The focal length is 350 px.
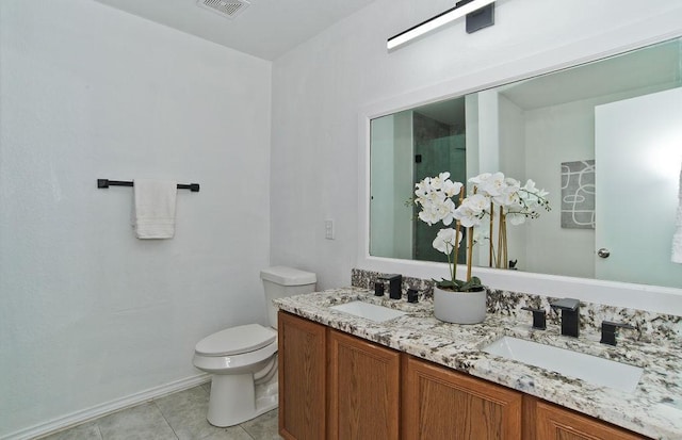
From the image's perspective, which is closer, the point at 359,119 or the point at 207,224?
the point at 359,119

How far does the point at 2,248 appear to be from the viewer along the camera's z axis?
5.74 feet

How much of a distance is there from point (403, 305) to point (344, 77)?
4.51ft

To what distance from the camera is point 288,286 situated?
2121 millimetres

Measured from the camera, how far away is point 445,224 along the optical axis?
4.53 feet

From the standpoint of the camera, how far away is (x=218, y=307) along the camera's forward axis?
2.48 m

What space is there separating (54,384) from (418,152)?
2307 mm

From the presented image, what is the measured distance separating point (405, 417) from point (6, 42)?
8.28 ft

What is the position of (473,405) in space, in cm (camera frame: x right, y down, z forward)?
(35, 50, 93)

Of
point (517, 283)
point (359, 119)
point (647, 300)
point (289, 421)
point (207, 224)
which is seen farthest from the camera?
point (207, 224)

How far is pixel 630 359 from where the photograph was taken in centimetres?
96

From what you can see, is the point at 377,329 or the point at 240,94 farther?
the point at 240,94

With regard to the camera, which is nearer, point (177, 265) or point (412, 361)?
point (412, 361)

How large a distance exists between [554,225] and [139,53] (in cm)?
244

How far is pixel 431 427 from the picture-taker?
1.03 metres

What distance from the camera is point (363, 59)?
1972 mm

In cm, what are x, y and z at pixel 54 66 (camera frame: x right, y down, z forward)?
(-155, -83, 188)

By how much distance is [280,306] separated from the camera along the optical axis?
1.63 meters

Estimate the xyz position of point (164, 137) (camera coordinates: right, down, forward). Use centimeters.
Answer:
(-114, -53, 225)

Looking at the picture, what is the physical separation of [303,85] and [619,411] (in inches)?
90.8

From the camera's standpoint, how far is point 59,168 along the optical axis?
6.22ft

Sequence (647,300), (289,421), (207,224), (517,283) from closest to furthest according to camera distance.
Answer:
(647,300), (517,283), (289,421), (207,224)

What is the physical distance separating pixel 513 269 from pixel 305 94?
1.73 metres
